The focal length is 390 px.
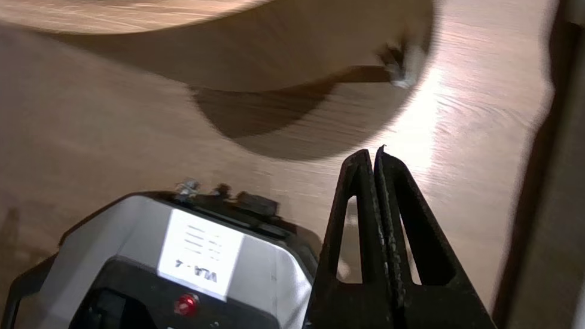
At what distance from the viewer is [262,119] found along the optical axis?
0.758 meters

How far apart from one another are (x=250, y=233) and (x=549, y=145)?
0.512 meters

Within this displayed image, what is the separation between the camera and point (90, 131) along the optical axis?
2.840 feet

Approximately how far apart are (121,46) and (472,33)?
0.635 metres

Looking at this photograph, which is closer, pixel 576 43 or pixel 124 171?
pixel 576 43

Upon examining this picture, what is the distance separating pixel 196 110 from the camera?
799 millimetres

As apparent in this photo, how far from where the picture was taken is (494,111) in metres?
0.636

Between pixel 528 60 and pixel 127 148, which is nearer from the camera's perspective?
pixel 528 60

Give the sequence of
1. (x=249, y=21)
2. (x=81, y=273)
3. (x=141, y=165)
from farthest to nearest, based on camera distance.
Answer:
(x=141, y=165) → (x=81, y=273) → (x=249, y=21)

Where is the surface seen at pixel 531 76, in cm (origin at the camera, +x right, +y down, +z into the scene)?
(40.8, -15.1, 62.0)

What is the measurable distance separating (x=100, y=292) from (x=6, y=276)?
18.84 inches

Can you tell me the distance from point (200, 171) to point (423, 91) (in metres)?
0.459

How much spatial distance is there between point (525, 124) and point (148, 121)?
72.4 cm

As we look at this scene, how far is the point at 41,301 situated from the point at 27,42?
1.976 feet

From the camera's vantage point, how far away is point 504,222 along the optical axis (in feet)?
2.067

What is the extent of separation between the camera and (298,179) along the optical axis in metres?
0.735

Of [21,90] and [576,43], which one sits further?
[21,90]

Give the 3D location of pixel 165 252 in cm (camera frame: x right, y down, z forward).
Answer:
(-16.9, 12.0, 53.7)

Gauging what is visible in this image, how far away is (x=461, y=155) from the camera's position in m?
0.651

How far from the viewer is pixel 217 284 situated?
0.517 m

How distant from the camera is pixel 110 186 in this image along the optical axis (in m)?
0.849

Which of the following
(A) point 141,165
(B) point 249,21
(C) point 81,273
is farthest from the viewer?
(A) point 141,165

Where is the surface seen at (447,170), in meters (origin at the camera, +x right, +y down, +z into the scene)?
(0.275, 0.010, 0.658)
